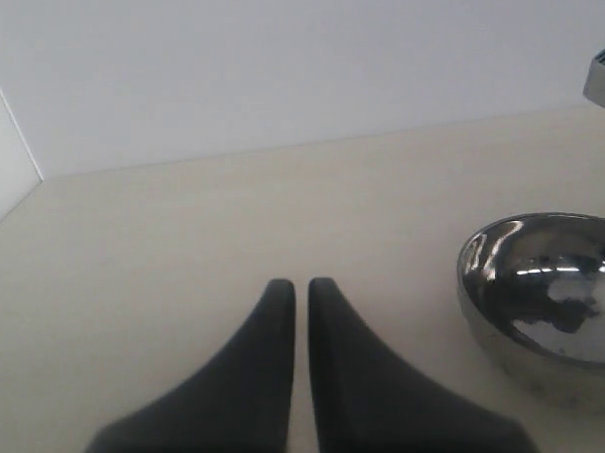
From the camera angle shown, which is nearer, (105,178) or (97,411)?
(97,411)

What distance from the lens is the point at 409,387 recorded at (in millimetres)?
74

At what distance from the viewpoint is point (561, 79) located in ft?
2.131

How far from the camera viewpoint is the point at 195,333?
0.405 metres

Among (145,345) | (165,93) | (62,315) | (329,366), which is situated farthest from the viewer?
(165,93)

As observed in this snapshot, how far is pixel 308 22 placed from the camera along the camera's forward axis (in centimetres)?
60.2

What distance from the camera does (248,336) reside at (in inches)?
3.61

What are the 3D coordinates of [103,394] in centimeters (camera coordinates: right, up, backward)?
(-14.7, -12.3, -37.1)

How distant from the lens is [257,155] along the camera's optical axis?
699 mm

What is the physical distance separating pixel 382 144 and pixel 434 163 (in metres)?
0.096

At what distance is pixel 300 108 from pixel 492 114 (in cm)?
27.1

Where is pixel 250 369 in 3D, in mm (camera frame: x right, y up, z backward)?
(-8, -22, -78)

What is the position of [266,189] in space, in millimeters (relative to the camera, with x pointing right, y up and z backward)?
(-45, 46, -603)

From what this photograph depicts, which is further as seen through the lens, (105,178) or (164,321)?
(105,178)

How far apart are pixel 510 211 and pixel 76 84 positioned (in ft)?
1.853

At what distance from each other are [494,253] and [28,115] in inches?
25.09

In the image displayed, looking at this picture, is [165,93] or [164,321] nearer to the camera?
[164,321]

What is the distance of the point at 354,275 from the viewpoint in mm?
434

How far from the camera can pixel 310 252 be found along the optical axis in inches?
18.60

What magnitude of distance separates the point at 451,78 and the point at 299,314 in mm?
617

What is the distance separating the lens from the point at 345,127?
69.3cm

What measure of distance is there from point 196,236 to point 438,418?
1.607 feet

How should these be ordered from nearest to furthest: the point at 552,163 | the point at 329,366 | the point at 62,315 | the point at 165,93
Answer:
1. the point at 329,366
2. the point at 62,315
3. the point at 552,163
4. the point at 165,93
